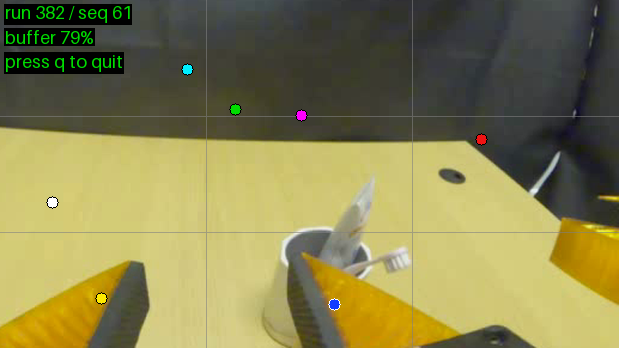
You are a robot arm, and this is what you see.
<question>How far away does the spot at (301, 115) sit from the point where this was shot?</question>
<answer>0.632 m</answer>
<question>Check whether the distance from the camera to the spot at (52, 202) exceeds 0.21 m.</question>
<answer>Yes</answer>
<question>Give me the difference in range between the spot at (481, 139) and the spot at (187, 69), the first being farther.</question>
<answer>0.234 m</answer>
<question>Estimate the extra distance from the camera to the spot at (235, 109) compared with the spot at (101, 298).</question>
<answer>0.490 m</answer>
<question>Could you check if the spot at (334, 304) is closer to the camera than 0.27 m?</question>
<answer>Yes</answer>
